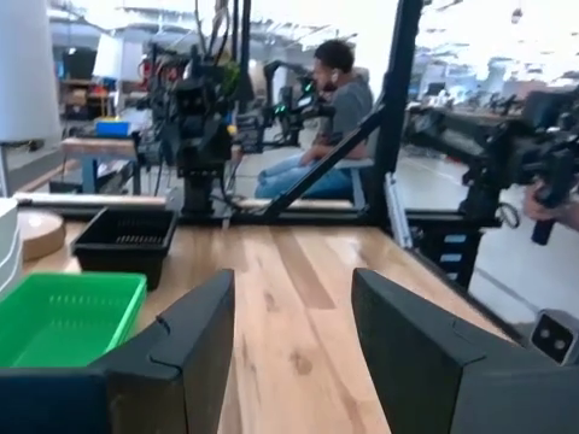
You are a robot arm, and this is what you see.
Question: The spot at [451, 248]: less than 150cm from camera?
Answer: Yes.

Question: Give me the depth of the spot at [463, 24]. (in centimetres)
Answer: 385cm.

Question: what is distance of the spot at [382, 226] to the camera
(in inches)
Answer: 33in.

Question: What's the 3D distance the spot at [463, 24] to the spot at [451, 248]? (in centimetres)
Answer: 376cm.

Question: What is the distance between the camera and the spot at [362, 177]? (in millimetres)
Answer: 845mm.

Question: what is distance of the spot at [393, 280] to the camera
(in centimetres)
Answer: 60cm.

